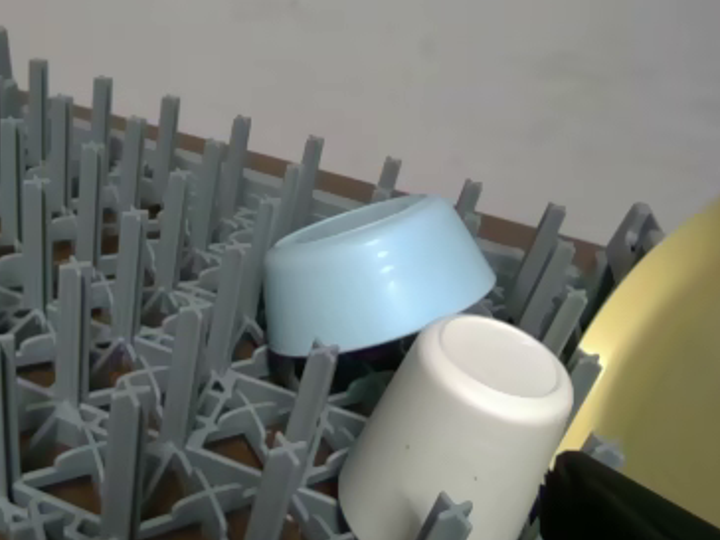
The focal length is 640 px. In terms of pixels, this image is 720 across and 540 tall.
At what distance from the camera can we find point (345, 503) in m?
0.268

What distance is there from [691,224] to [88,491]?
30.7cm

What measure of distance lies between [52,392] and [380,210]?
181 millimetres

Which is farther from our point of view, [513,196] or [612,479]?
[513,196]

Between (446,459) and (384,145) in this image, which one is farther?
(384,145)

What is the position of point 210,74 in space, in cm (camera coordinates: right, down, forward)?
(-14.3, -18.7, 59.4)

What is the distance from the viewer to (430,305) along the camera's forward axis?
286mm

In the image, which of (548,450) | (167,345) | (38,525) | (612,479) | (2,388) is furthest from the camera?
(167,345)

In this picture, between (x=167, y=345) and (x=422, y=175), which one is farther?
(x=422, y=175)

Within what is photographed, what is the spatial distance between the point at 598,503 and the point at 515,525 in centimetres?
17.6

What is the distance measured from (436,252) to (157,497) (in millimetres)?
161

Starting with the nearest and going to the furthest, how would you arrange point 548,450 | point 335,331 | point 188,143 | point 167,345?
point 548,450
point 335,331
point 167,345
point 188,143

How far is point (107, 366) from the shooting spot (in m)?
0.316

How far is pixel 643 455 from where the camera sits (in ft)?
0.984

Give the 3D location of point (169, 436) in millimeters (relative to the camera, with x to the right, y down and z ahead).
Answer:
(-86, 75, 281)

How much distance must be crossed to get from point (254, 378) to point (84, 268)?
0.382ft

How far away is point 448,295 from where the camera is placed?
0.290 m

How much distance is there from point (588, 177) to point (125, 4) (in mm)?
452

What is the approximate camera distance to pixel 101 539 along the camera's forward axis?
235 mm

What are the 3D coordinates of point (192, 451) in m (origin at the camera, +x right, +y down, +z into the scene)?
(-0.075, 0.082, 0.282)

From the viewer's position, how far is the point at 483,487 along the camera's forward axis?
9.06 inches

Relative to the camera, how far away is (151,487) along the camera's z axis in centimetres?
26.6

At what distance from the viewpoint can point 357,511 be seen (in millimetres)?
260
